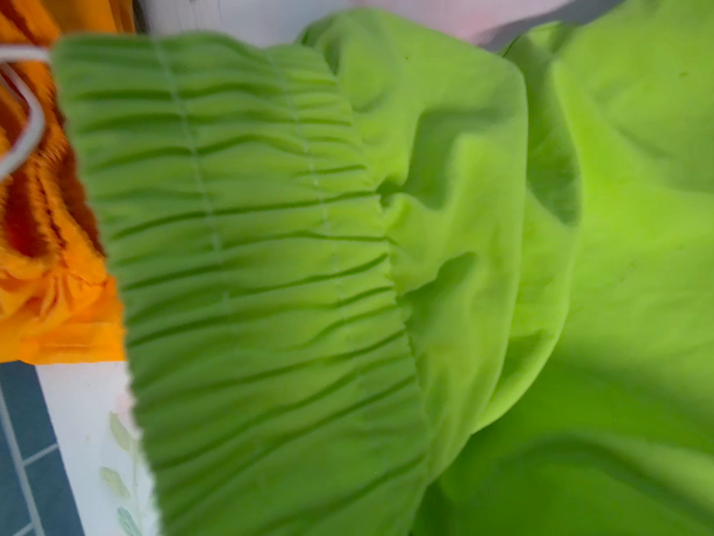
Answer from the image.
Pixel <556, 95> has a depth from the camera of 15.7 centimetres.
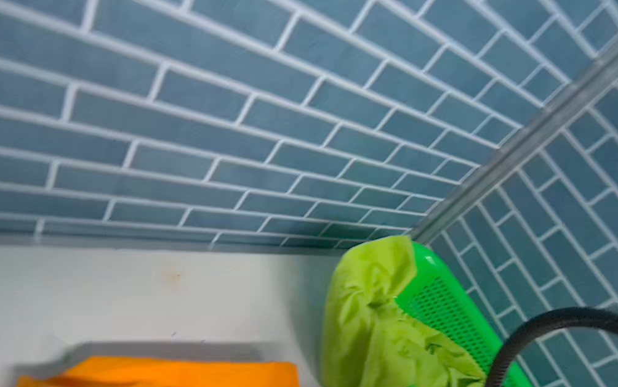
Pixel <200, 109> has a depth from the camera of 41.4 centimetres.
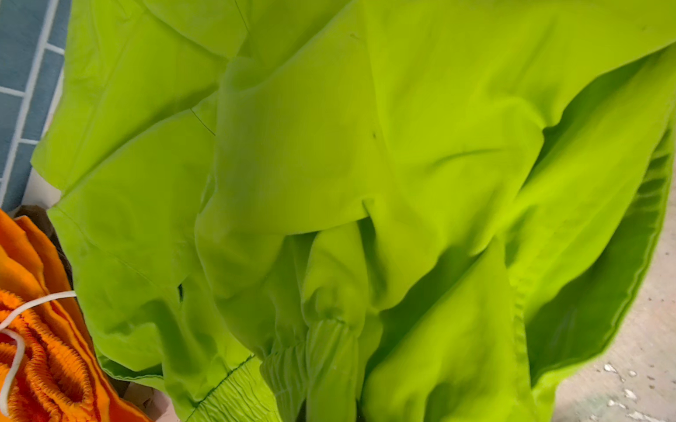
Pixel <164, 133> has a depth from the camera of 20.4 centimetres.
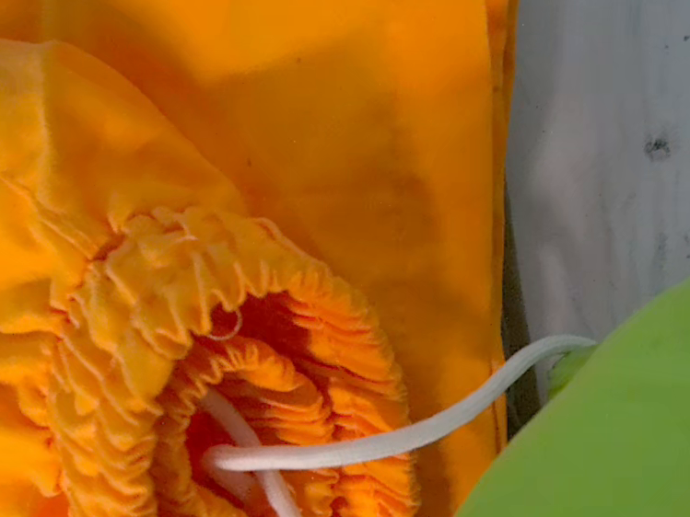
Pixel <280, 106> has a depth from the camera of 15.3 centimetres.
